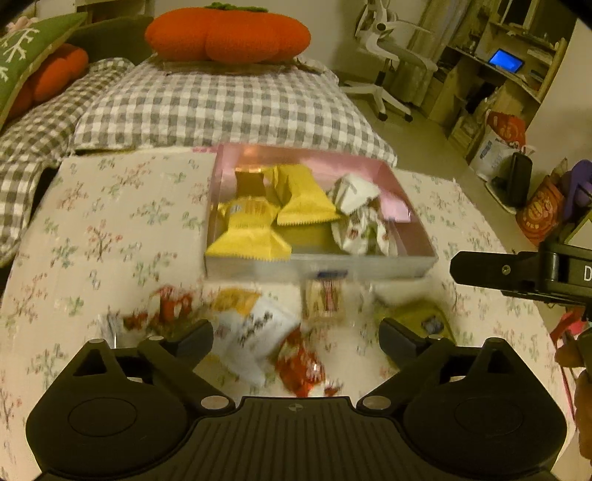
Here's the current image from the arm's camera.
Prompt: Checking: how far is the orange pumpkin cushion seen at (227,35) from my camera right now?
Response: The orange pumpkin cushion seen at (227,35) appears at a camera distance of 36.2 cm.

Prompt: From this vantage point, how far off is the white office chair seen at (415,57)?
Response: In camera coordinates, the white office chair seen at (415,57) has a depth of 121.9 cm.

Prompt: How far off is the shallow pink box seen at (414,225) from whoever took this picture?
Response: Relative to the camera, the shallow pink box seen at (414,225) sits at a depth of 32.7 cm.

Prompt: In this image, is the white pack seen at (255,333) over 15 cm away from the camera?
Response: yes

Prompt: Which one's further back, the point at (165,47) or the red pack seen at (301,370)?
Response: Out of the point at (165,47) and the red pack seen at (301,370), the one further from the camera is the point at (165,47).

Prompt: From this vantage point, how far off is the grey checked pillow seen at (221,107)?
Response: From where the picture was taken, the grey checked pillow seen at (221,107) is about 38.4 cm away.

